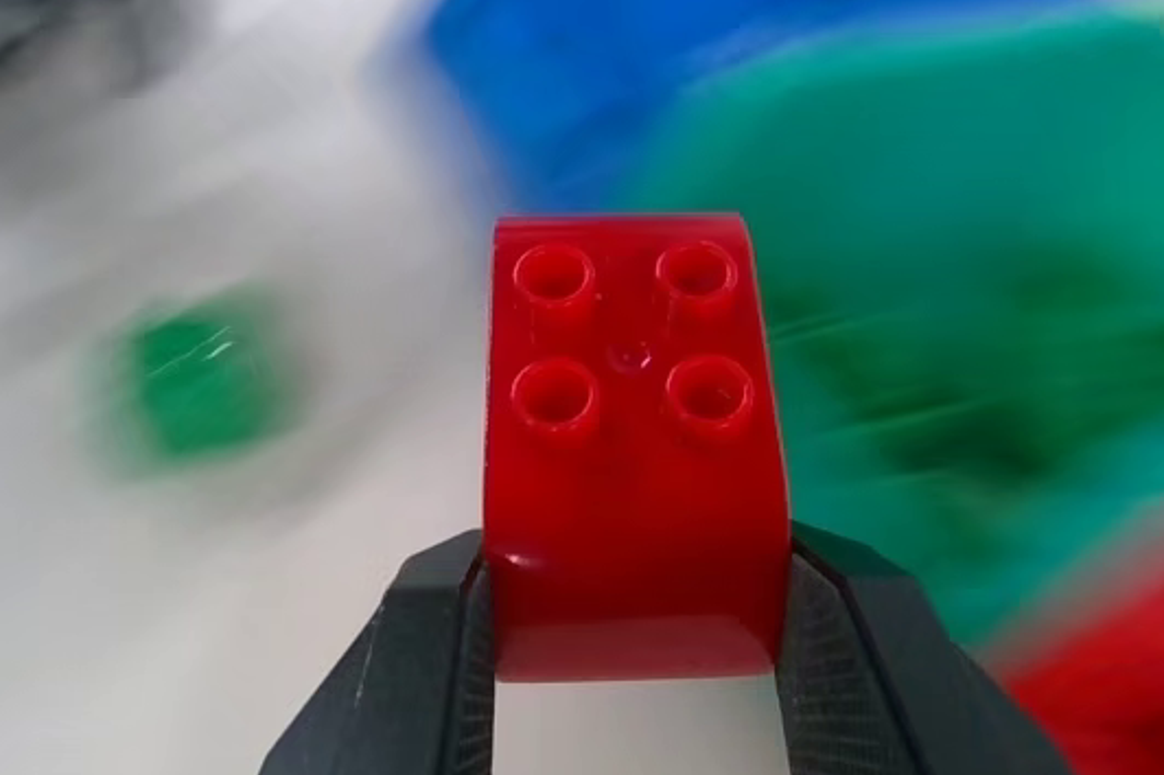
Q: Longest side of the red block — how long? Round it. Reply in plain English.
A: Estimated 2 inches.
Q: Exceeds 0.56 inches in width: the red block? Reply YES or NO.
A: YES
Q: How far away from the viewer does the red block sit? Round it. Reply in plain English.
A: Roughly 4 inches.
